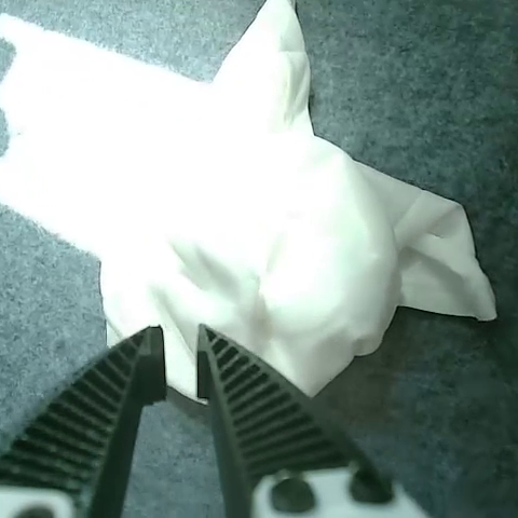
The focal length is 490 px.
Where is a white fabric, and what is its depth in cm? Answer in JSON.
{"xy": [228, 220], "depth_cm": 22.6}
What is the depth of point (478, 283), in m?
0.231
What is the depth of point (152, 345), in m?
0.124
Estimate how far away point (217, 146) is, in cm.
25.9
